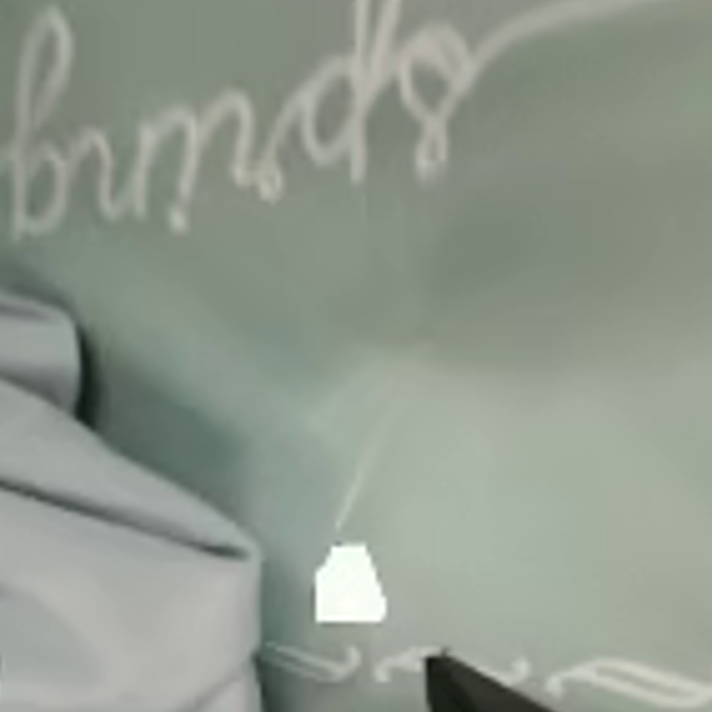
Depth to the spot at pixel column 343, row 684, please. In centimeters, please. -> Around 25.5 centimeters
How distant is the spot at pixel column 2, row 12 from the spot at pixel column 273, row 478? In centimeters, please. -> Around 10.5 centimeters
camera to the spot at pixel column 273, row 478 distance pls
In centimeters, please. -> Around 23.7 centimeters
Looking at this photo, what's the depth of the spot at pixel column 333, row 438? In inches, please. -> Around 8.9 inches
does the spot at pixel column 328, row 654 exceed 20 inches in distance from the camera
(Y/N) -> N
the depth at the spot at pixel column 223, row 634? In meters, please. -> Around 0.233 meters
